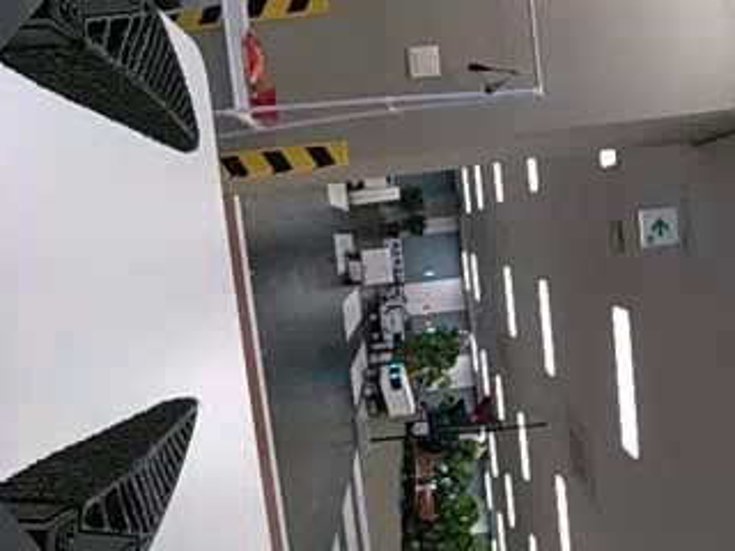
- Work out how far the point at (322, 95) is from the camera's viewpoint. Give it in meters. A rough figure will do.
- About 2.08m
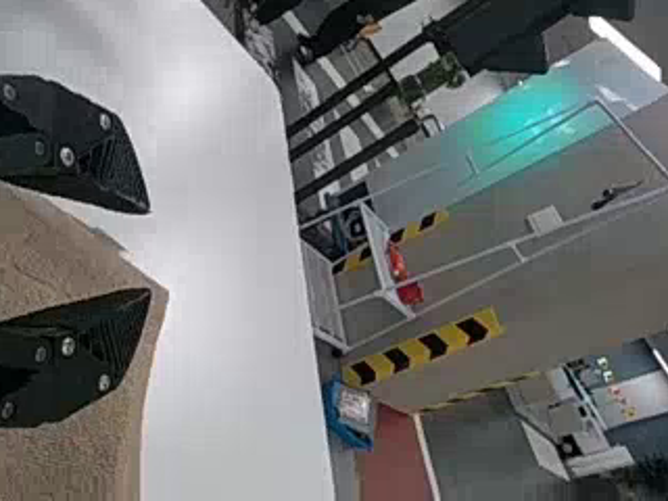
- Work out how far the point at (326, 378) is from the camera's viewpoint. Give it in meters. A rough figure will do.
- About 2.17m
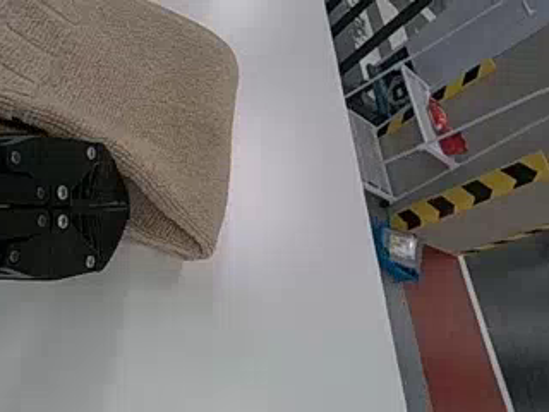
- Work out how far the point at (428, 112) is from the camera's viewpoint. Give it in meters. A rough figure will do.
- About 1.90m
